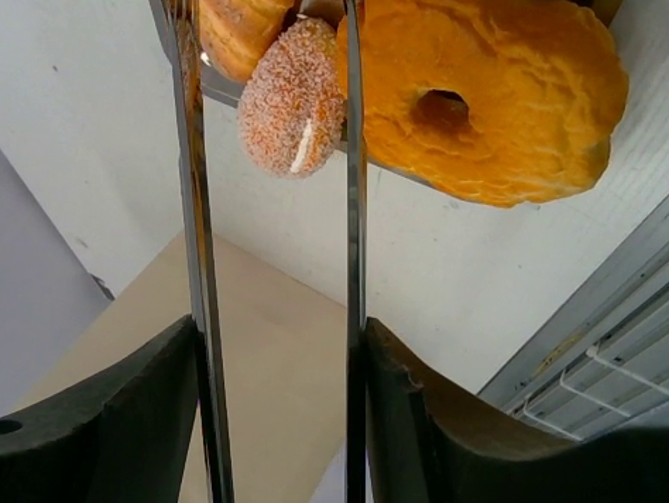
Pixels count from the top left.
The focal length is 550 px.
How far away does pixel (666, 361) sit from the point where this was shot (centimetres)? 40.9
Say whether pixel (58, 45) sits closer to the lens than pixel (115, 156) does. yes
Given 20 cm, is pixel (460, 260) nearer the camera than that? no
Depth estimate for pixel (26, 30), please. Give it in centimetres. 46.8
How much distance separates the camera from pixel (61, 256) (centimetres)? 97.0
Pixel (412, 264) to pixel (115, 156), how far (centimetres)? 33.8
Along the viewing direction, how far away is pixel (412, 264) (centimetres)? 46.8
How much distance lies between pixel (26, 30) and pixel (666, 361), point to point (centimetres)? 58.1
